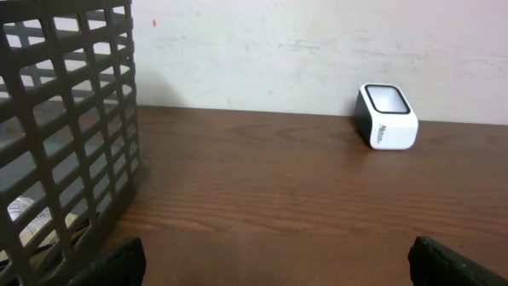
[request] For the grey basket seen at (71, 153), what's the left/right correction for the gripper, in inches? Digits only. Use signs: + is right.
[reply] -5.9
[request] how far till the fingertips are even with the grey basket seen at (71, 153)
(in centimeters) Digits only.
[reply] 11.0
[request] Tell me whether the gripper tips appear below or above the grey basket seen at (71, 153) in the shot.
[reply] below
